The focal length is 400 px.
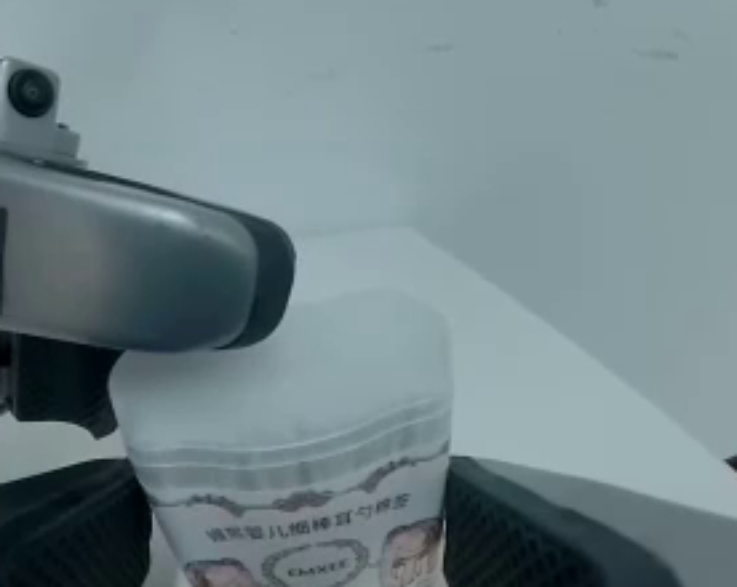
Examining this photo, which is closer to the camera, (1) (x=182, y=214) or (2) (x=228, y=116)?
(1) (x=182, y=214)

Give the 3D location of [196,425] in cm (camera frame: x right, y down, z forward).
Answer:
(-3.0, 2.4, 6.7)

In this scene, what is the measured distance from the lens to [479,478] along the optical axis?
8.1 cm

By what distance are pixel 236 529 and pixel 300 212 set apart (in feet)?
1.786

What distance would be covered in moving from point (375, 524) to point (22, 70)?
170 millimetres

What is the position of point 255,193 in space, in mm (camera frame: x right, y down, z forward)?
(-166, -148, 567)

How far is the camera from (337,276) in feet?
1.348

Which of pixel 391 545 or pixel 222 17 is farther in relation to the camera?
pixel 222 17

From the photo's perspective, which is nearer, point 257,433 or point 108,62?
point 257,433

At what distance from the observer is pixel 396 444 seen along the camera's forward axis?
0.074 m

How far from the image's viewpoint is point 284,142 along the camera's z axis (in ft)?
1.797

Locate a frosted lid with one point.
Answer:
(319, 358)

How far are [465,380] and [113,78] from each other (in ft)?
2.079

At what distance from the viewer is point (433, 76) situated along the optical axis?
0.533m

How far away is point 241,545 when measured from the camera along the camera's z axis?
7.1cm

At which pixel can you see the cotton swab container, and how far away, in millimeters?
[313, 505], 71 millimeters

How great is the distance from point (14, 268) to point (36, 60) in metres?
0.735

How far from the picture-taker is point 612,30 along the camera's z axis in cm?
52.4

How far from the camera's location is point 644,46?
534 mm
